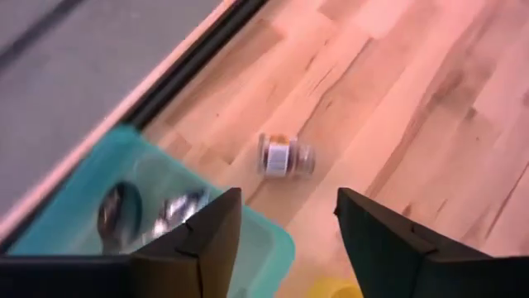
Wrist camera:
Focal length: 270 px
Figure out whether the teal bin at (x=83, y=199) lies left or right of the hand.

left

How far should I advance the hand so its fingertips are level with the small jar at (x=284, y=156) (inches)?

5.4 inches

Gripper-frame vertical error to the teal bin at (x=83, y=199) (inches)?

down by 3.1 inches

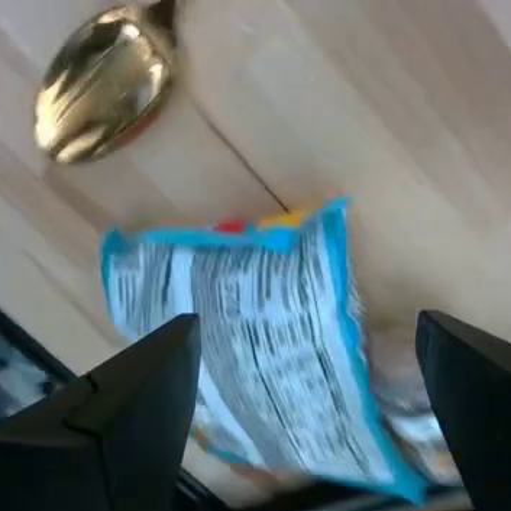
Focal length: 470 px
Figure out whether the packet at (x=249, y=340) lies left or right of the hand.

left

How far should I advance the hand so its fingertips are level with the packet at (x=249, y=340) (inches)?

1.9 inches

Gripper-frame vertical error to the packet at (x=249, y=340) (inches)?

down by 1.2 inches

